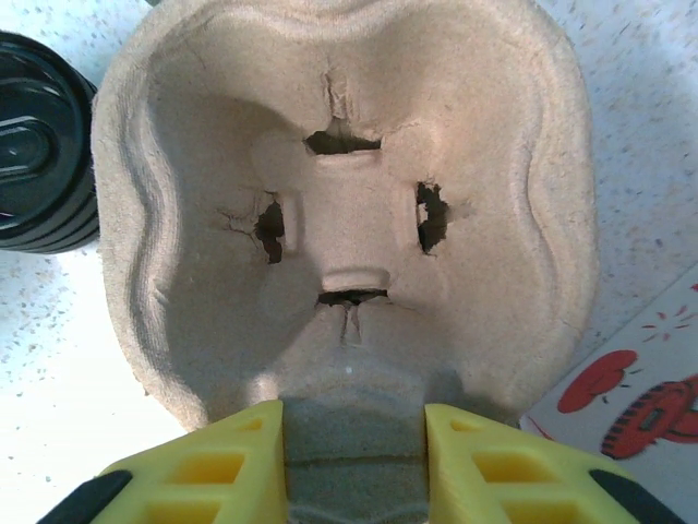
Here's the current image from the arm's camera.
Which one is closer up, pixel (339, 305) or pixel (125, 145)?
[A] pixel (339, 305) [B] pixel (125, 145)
B
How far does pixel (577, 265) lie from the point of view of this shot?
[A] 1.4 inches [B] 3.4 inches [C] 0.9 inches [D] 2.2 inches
B
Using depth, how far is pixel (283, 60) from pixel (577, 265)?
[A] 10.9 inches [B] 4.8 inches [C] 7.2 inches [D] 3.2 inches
D
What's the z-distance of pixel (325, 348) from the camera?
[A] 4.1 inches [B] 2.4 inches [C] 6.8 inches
A
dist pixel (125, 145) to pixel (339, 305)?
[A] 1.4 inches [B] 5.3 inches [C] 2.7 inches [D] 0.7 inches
C
